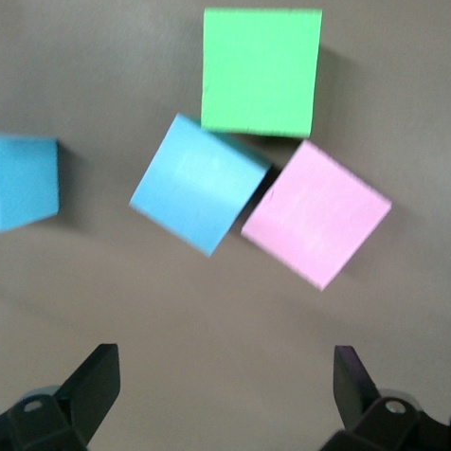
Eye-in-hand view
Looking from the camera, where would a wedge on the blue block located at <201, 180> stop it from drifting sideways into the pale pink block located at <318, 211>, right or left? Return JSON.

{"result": "right"}

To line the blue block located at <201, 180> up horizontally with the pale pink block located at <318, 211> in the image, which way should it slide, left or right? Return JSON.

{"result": "right"}

